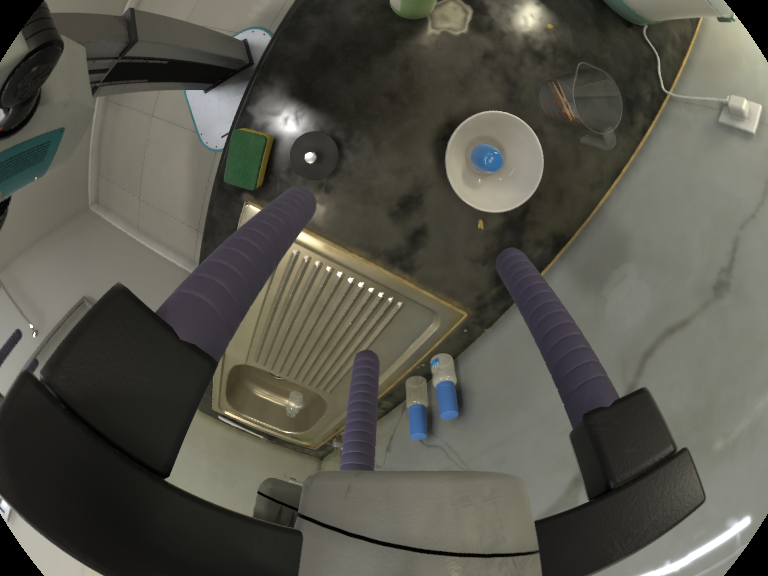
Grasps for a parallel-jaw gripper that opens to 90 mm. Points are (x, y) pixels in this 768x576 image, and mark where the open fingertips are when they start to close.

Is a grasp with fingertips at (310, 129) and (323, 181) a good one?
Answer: Yes

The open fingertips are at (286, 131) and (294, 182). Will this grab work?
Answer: No

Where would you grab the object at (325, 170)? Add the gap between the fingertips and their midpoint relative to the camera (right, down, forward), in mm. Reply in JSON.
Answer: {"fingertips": [[304, 131], [326, 180]], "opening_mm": 90, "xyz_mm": [-110, -211, 382]}

